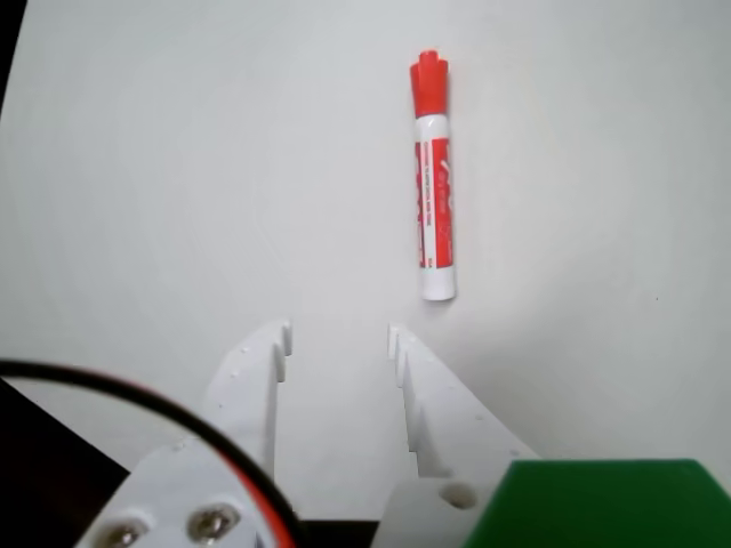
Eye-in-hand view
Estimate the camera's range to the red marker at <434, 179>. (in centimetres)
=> 18.9 centimetres
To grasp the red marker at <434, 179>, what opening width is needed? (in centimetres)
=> 1.6 centimetres
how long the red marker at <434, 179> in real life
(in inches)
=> 4.6 inches
